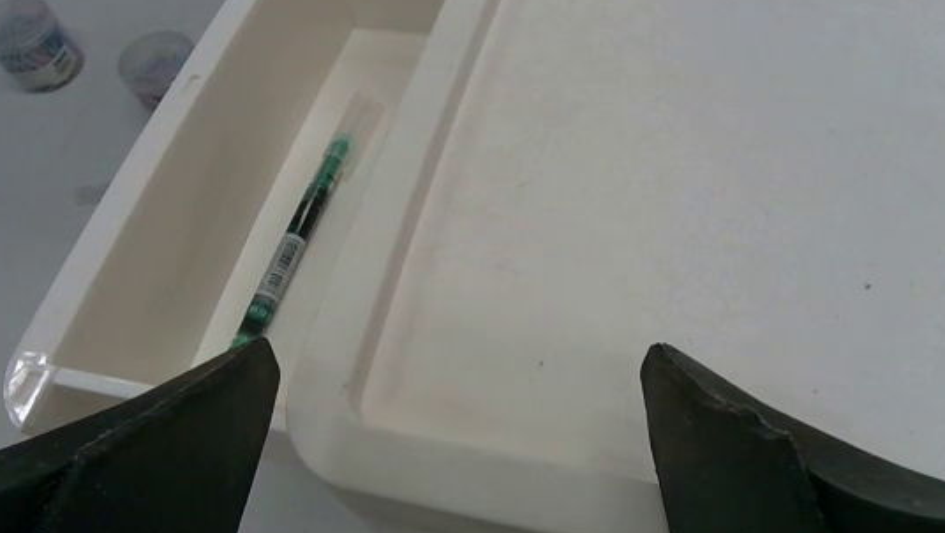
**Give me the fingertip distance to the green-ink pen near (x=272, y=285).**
158 mm.

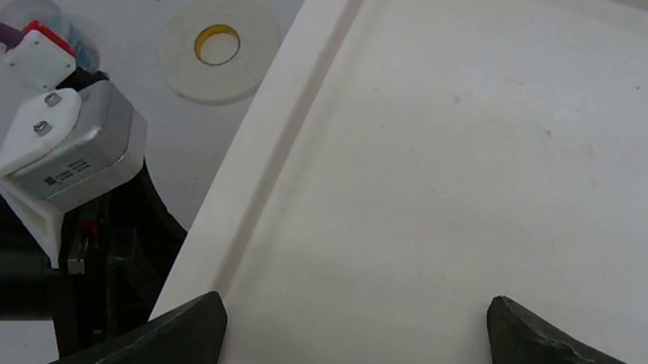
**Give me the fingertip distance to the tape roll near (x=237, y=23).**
394 mm.

